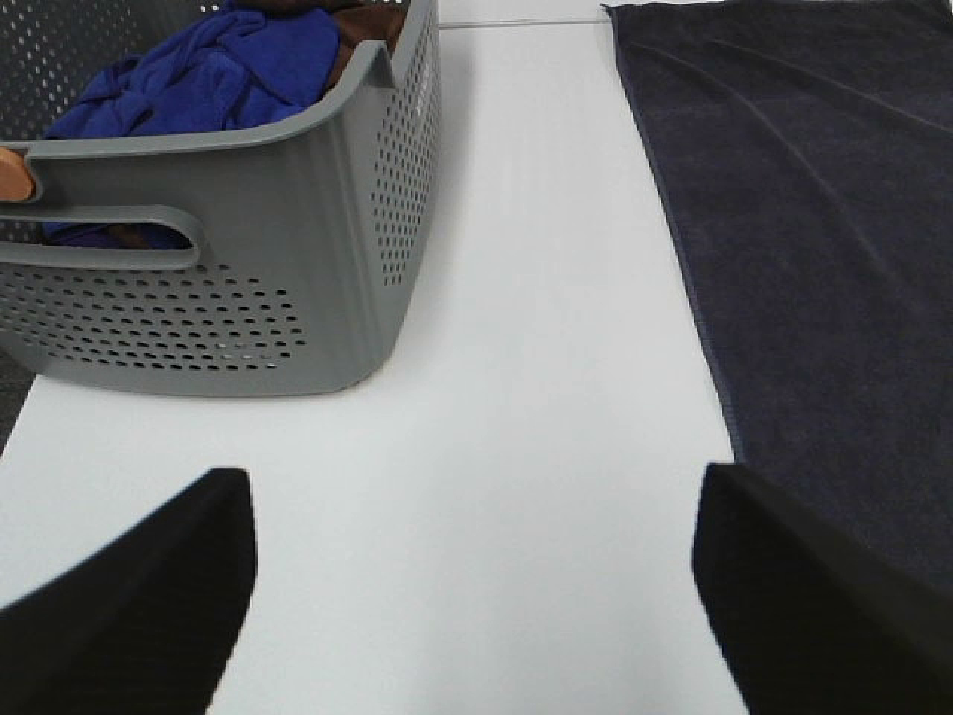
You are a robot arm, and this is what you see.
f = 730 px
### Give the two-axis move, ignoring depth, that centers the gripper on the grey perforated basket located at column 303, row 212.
Needs 7.1 cm to the left and 0.4 cm up to point at the grey perforated basket located at column 303, row 212.

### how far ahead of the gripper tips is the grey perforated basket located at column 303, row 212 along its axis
Approximately 21.8 cm.

